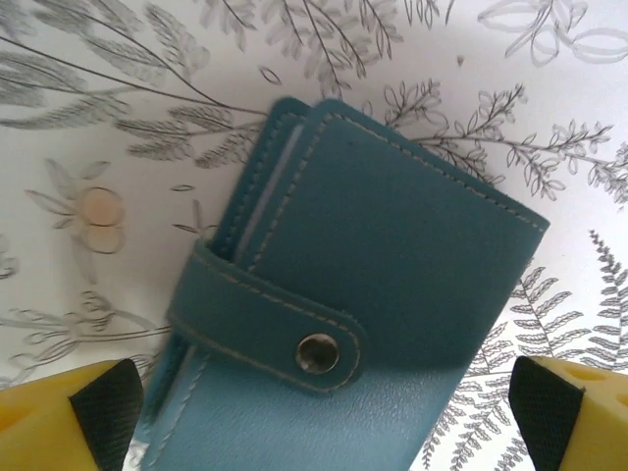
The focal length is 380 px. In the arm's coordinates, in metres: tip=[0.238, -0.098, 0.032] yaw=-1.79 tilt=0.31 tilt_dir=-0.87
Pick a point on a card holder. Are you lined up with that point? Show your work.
Card holder: pixel (345, 293)
Going straight down, the gripper lands at: (324, 376)
Offset right in the picture ≈ 0.006 m
Offset up in the picture ≈ 0.021 m
Picture right, in the arm's axes = (cos(yaw), sin(yaw)) = (cos(-1.79), sin(-1.79)) = (-0.217, -0.976)
Picture up, in the arm's axes = (-sin(yaw), cos(yaw)) = (0.976, -0.217)
Move = offset right · picture right + offset up · picture up = 0.006 · (-0.217, -0.976) + 0.021 · (0.976, -0.217) = (0.019, -0.010) m
Target = tip + move = (0.238, -0.098) + (0.019, -0.010) = (0.257, -0.108) m
Distance to move = √(0.019² + (-0.010)²) = 0.021 m
Lined up (within 0.02 m)? 0.021 ≥ 0.02, so no
